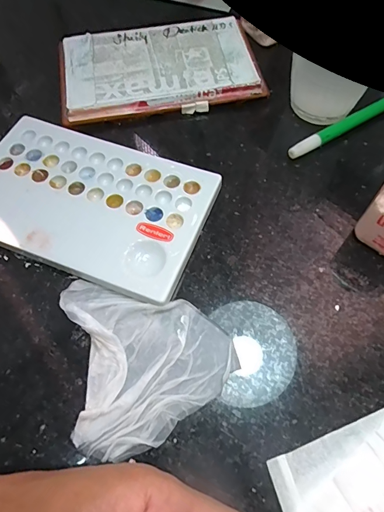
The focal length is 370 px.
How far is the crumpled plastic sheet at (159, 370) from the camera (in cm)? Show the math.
Edge pixels: (102, 287), (102, 462)
Physical size ≈ 9.1 cm
Apparent size = 462 - 287 = 175 px
Distance from the camera = focal length × physical size / apparent size = 370 × 9.1 / 175 = 19.2 cm
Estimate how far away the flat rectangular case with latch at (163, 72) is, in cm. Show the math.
Edge pixels: (60, 84), (254, 56)
Physical size ≈ 15.2 cm
Apparent size = √((254 - 60)² + (84 - 56)²) = 196 px
Distance from the camera = focal length × physical size / apparent size = 370 × 15.2 / 196 = 28.7 cm
